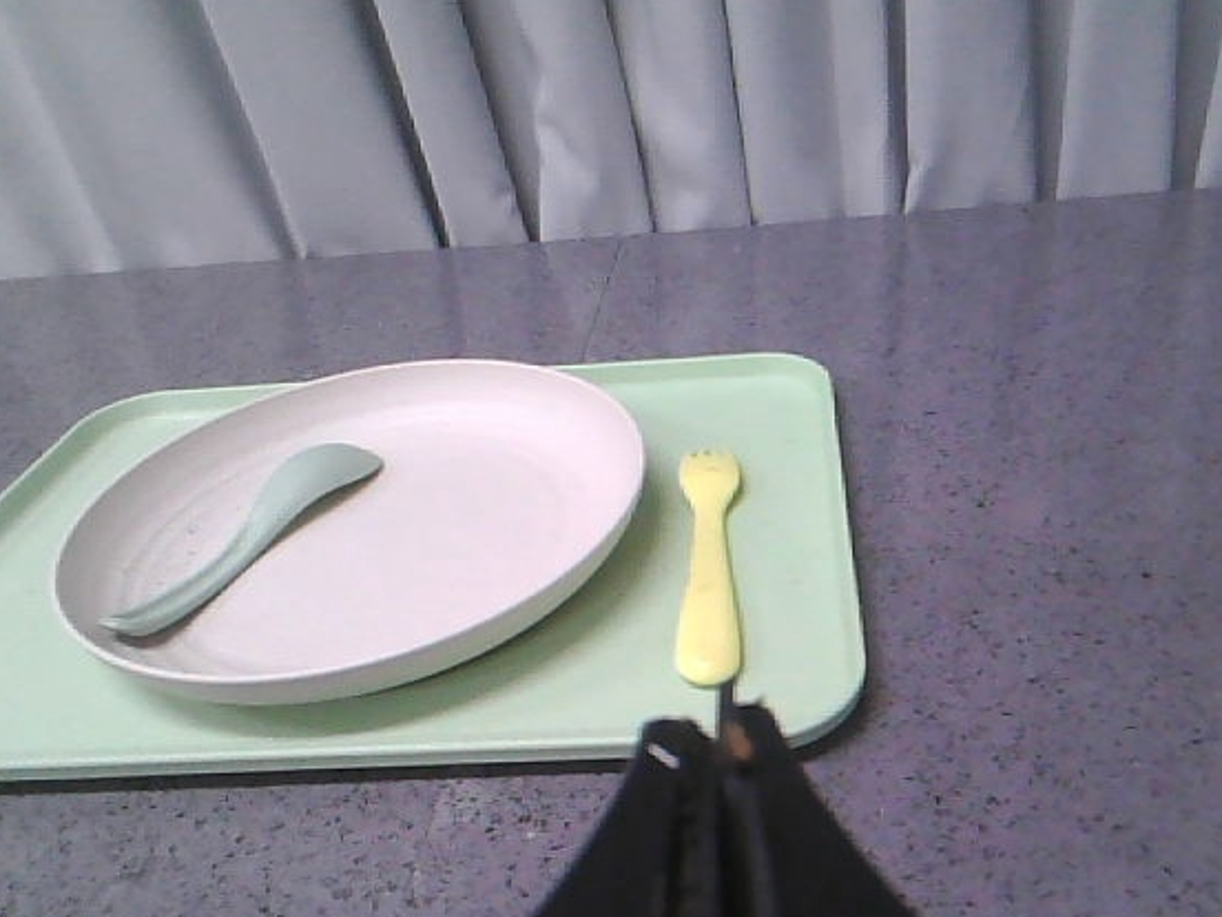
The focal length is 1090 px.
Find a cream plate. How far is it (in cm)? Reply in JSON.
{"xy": [503, 497], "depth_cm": 46.8}
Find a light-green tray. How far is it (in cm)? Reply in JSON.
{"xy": [572, 689], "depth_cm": 36.7}
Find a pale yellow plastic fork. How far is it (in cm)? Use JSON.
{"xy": [709, 475], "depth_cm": 46.8}
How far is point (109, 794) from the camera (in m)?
0.353
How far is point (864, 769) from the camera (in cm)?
32.8
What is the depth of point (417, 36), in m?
0.710
